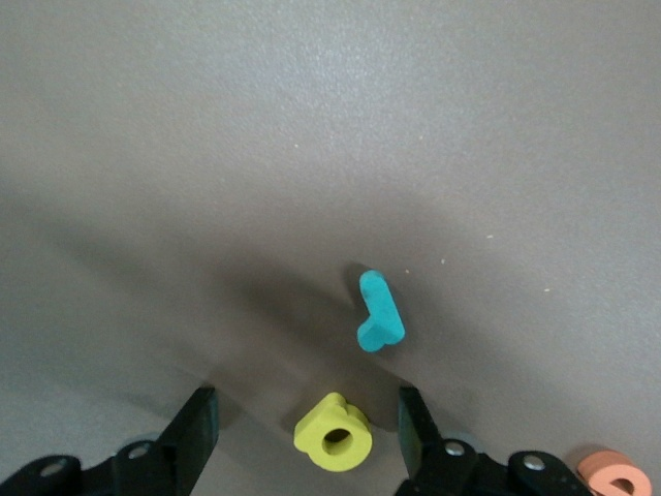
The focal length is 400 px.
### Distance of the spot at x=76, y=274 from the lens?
137 millimeters.

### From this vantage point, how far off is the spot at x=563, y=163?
127 millimeters.

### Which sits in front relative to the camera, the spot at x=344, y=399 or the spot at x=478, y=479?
The spot at x=478, y=479.

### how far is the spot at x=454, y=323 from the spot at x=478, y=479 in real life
50 millimeters.

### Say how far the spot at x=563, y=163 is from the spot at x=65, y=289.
172 millimeters.

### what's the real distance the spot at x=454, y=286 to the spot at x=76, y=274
130 millimeters.

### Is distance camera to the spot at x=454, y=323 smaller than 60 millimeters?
No.

